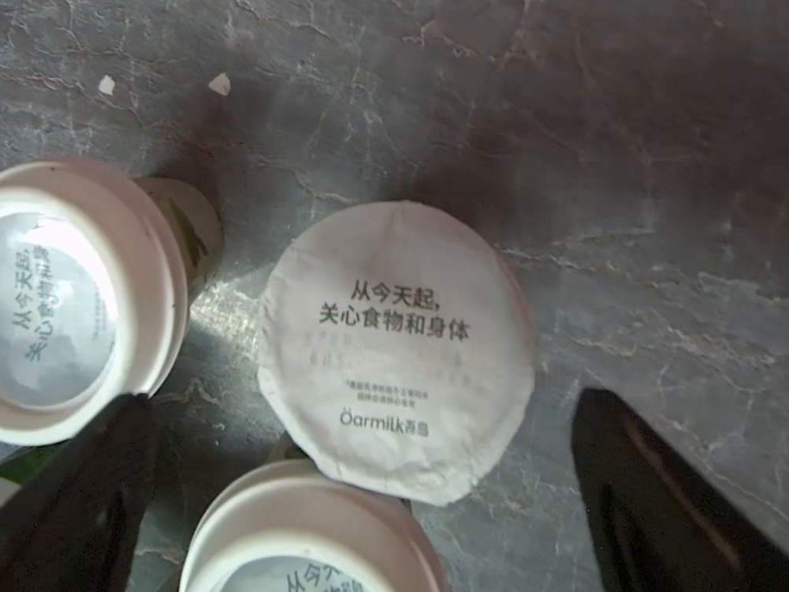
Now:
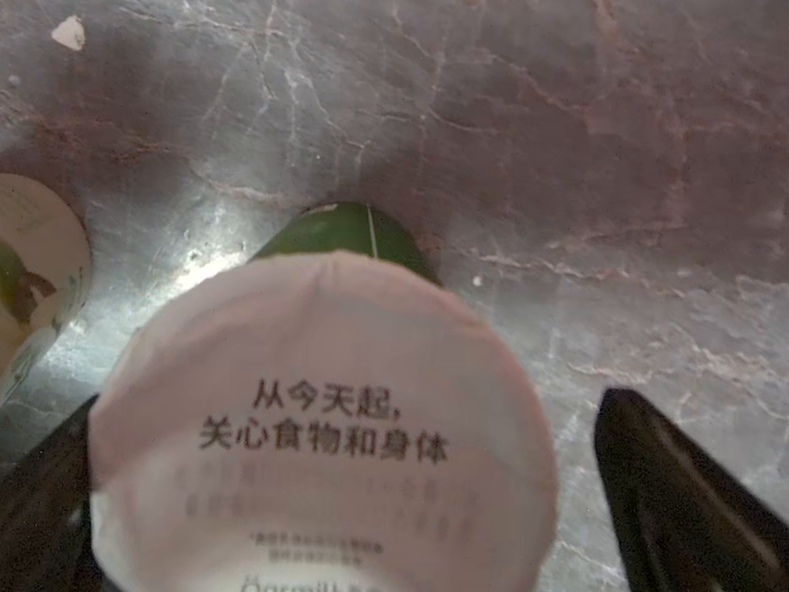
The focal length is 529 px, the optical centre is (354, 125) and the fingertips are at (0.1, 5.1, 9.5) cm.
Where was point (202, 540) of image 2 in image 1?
[319, 383]
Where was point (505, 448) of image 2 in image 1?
[506, 337]
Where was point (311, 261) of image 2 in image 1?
[389, 206]
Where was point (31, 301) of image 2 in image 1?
[198, 255]
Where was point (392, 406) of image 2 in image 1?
[434, 301]
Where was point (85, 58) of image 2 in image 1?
[229, 101]
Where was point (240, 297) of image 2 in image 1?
[346, 227]
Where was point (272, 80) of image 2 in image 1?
[354, 118]
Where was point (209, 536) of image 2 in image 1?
[323, 381]
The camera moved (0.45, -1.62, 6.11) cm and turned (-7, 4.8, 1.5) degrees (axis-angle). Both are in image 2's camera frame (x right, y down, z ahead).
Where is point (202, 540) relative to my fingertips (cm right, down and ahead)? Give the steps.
Match in image 1: (319, 383)
Lens distortion: small
With the camera's turn undone = (319, 383) rotated by (7, -4.8, -1.5) degrees = (283, 310)
Parallax in y = 310 - 540 = -230 px
Pixels from centre = 310 - 125 = 185 px
Depth = (focal length × move down - pixels from centre × move ahead) / parallax = (529 × (-1.62) - 185 × 6.11) / (-230) = (-856.98 - 1130.35) / (-230) = -1987.33 / (-230) = 8.6 cm
Right of the camera ≈ -2.5 cm
Down from the camera ≈ 6.4 cm
From the fingertips = (right, down, depth) - fingertips = (-2.5, 6.4, 8.6) - (0.1, 5.1, 9.5) = (-2.6, 1.3, -0.9) cm
Between the fingers? maybe
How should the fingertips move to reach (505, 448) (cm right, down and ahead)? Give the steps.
Match in image 1: (506, 337)
Lens distortion: small
With the camera's turn undone = (506, 337) rotated by (7, -4.8, -1.5) degrees = (458, 259)
Parallax in y = 259 - 448 = -189 px
Pixels from centre = 259 - 125 = 134 px
Depth = (focal length × move down - pixels from centre × move ahead) / parallax = (529 × (-1.62) - 134 × 6.11) / (-189) = (-856.98 - 818.74) / (-189) = -1675.72 / (-189) = 8.9 cm
Right of the camera ≈ 2.5 cm
Down from the camera ≈ 5.1 cm
From the fingertips = (right, down, depth) - fingertips = (2.5, 5.1, 8.9) - (0.1, 5.1, 9.5) = (2.4, 0.0, -0.6) cm
Between the fingers? maybe
